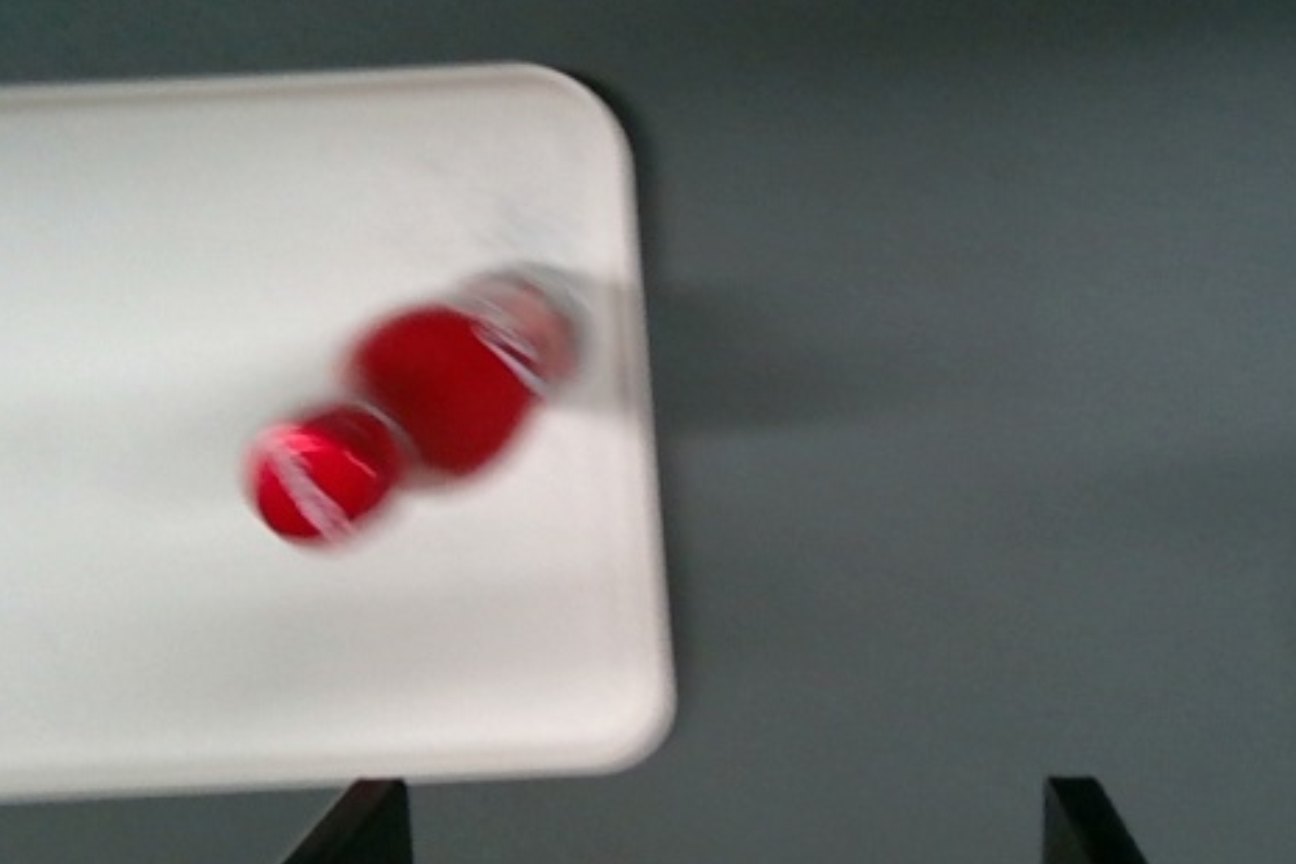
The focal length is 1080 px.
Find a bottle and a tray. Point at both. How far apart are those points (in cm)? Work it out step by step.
Bottle: at (433, 388), depth ≈ 25.7 cm
Tray: at (160, 653), depth ≈ 41.2 cm
Gap across the image ≈ 18.4 cm
Depth gap = 41.2 - 25.7 = 15.5 cm
Total distance = √(gap across the image² + depth gap²) = √(18.4² + 15.5²) = 24.1 cm
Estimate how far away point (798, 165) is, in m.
0.377
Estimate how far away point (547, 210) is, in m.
0.376
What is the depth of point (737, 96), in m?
0.370
